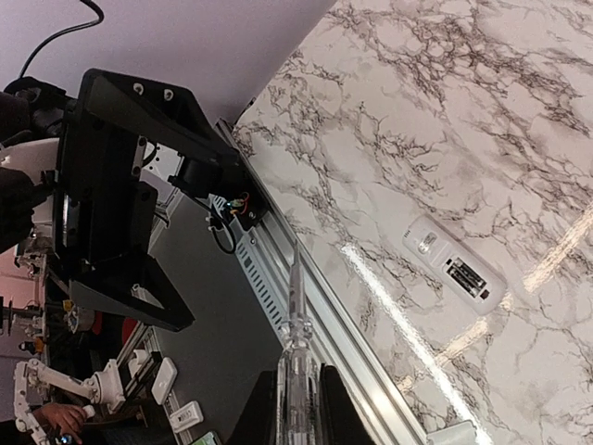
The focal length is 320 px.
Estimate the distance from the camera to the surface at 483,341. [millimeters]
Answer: ~296 millimeters.
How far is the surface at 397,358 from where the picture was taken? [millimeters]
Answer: ~359 millimeters.
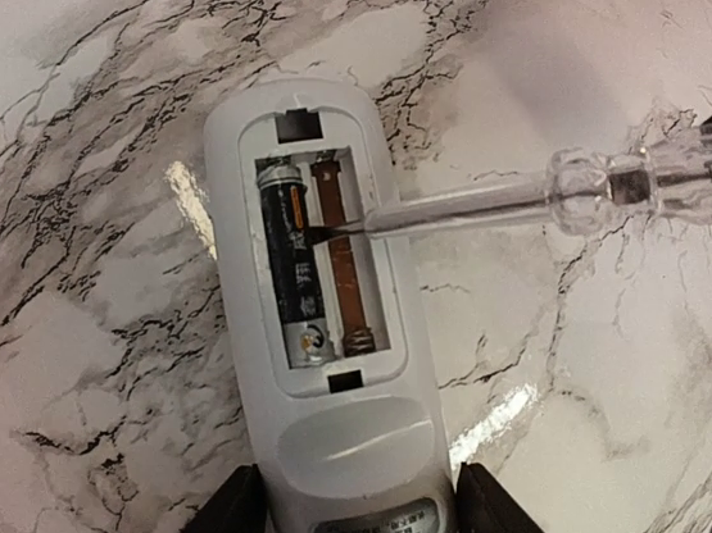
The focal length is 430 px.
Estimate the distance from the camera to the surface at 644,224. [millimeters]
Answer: ~136 millimeters.
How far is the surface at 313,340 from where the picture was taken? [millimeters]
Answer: ~86 millimeters.
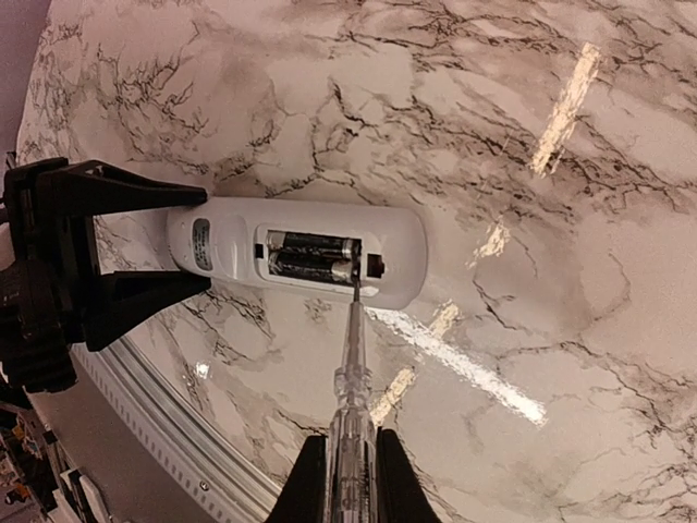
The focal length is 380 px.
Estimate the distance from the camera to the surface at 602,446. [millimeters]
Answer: ~134 millimeters.
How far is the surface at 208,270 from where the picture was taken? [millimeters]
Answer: ~190 millimeters.
